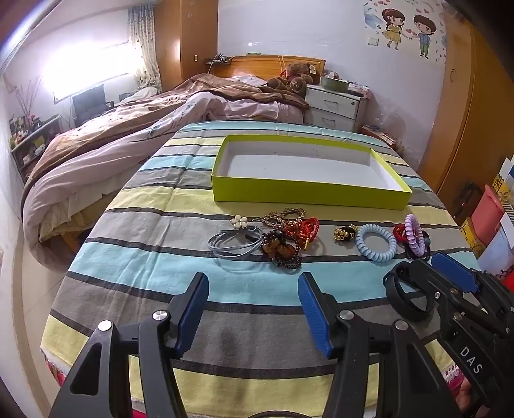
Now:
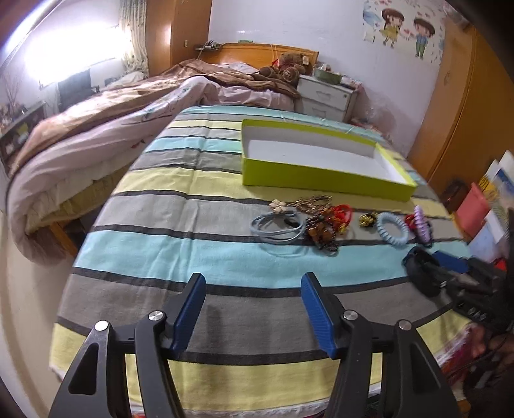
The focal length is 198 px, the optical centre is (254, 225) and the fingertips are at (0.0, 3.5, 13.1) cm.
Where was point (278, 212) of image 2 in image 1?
[238, 228]
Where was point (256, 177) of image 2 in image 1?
[226, 193]
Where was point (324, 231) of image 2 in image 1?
[281, 247]
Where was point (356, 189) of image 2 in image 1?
[340, 200]
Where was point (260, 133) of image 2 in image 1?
[245, 147]
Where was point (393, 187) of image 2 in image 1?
[385, 196]
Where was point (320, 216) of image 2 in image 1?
[277, 231]
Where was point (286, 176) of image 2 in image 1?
[257, 191]
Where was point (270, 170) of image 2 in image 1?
[240, 185]
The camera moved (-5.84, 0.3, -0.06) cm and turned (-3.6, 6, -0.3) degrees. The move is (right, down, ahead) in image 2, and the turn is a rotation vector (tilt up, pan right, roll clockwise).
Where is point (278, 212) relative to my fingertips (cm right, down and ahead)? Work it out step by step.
In image 1: (238, 228)
Lens distortion: small
With the camera's turn undone = (238, 228) rotated by (3.6, -6, 0.3) degrees = (217, 215)
Parallax in x = 217 - 278 = -61 px
Pixels from centre = 217 - 254 = -37 px
Depth = (focal length * move right - pixels from centre * move ahead) / parallax = (198 * (-5.84) - (-37) * (-0.06)) / (-61) = (-1156.32 - 2.22) / (-61) = -1158.54 / (-61) = 19.0 cm
Right of the camera = (x - centre x) * depth / focal length = (278 - 254) * 19.0 / 198 = 2.3 cm
Down from the camera = (y - centre y) * depth / focal length = (212 - 225) * 19.0 / 198 = -1.2 cm
Offset = (right, down, depth) - fingertips = (2.3, -1.2, 19.0) - (0.0, 3.5, 13.1) = (2.3, -4.7, 5.9) cm
Would closing now pinch that exact spot? no
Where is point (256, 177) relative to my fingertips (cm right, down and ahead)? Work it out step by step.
In image 1: (226, 193)
Lens distortion: small
With the camera's turn undone = (226, 193) rotated by (3.6, -6, 0.3) degrees = (204, 179)
Parallax in x = 204 - 256 = -52 px
Pixels from centre = 204 - 254 = -50 px
Depth = (focal length * move right - pixels from centre * move ahead) / parallax = (198 * (-5.84) - (-50) * (-0.06)) / (-52) = (-1156.32 - 3) / (-52) = -1159.32 / (-52) = 22.3 cm
Right of the camera = (x - centre x) * depth / focal length = (256 - 254) * 22.3 / 198 = 0.2 cm
Down from the camera = (y - centre y) * depth / focal length = (177 - 225) * 22.3 / 198 = -5.4 cm
Offset = (right, down, depth) - fingertips = (0.2, -5.4, 22.3) - (0.0, 3.5, 13.1) = (0.2, -8.9, 9.2) cm
Would closing now pinch that exact spot? no
